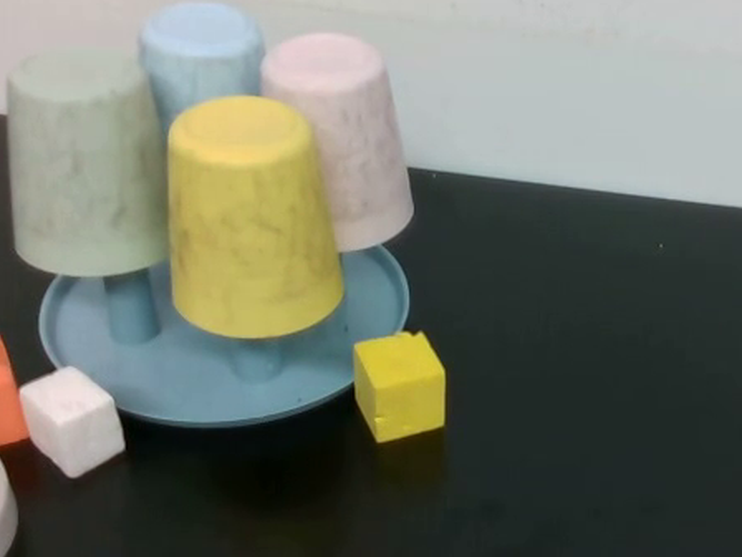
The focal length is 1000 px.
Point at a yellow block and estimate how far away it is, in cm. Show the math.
Pixel: (399, 377)
Endpoints: (390, 337), (411, 435)
Apparent size = √((411 − 390)² + (435 − 337)²) = 100 px
Actual size ≈ 4.5 cm
Distance = focal length × actual size / apparent size = 1000 × 4.5 / 100 = 45.0 cm
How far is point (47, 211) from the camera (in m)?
0.395
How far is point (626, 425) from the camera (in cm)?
46.3
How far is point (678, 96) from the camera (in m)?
0.603
